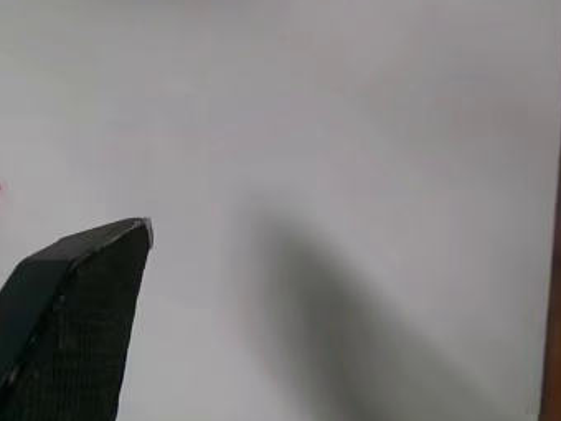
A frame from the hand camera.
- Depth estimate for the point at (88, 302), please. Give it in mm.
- 78mm
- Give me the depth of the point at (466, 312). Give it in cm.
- 12.3cm
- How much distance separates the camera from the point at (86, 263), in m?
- 0.078m
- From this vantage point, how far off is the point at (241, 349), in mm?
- 136mm
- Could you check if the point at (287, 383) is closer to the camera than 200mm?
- Yes
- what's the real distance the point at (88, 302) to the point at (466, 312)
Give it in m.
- 0.073m
